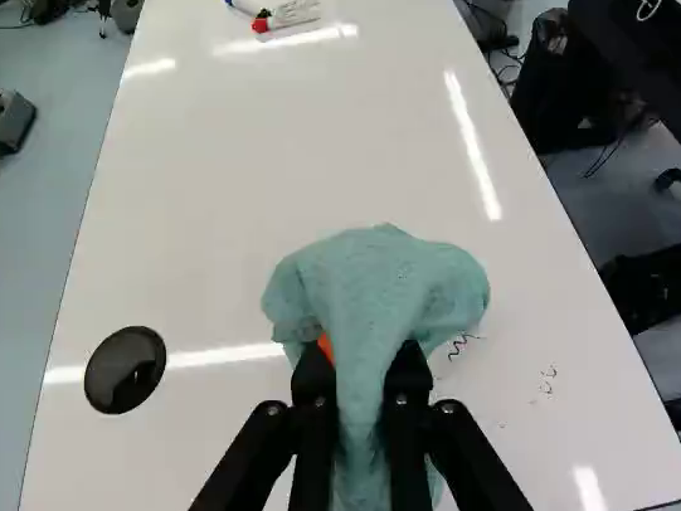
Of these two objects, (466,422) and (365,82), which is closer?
(466,422)

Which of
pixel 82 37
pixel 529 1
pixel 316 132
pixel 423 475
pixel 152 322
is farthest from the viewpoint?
pixel 82 37

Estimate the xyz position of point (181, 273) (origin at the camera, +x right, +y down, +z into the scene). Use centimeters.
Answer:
(-18.1, 2.2, 35.6)

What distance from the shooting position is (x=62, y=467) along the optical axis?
26.8cm

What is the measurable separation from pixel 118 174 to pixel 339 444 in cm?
48.3

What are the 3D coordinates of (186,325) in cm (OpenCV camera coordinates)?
(-16.3, 7.6, 32.6)

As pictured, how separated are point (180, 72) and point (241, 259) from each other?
1.271 feet

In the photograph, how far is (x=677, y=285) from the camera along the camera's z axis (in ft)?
2.533

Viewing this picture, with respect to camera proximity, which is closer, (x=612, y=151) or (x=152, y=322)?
(x=152, y=322)

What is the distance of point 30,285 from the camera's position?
135.9 centimetres

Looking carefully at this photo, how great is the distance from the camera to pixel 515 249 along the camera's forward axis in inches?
12.55

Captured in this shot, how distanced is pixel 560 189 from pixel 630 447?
51.19 inches

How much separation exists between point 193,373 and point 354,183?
0.280m

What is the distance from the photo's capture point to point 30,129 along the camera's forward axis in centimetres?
189.7

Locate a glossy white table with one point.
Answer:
(234, 156)

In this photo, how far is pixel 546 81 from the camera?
1128 millimetres

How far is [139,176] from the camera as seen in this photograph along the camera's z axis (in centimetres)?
43.4

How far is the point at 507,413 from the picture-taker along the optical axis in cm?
24.6
